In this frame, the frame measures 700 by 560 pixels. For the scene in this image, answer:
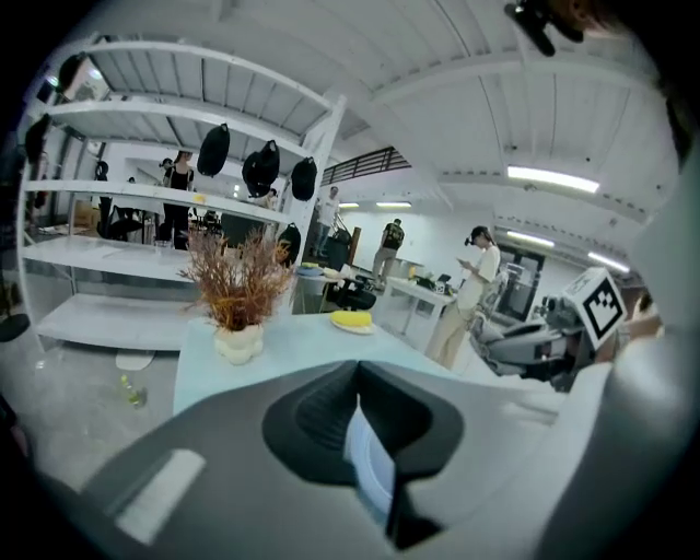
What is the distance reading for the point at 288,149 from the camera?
0.792m

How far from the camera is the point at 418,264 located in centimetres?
426.6

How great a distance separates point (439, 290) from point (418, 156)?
8.098ft

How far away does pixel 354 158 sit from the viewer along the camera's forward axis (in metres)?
4.756

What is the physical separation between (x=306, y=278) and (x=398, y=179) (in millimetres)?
3995

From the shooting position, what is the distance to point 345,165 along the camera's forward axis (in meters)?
5.035

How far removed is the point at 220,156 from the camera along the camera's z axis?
557 mm

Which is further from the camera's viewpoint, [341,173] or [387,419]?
[341,173]

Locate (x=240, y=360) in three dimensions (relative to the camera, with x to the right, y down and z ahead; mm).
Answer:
(-236, 169, 281)

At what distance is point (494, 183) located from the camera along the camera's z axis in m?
2.129

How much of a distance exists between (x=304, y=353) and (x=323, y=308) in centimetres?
146.0

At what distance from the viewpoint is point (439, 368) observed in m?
0.458

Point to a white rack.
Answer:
(109, 188)

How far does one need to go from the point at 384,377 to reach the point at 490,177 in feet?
12.220

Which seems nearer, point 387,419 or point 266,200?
point 387,419

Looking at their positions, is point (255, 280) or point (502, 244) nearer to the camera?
point (255, 280)

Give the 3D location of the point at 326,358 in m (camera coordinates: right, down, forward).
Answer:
(-0.071, 0.206, 0.401)

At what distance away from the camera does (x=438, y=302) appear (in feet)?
4.211
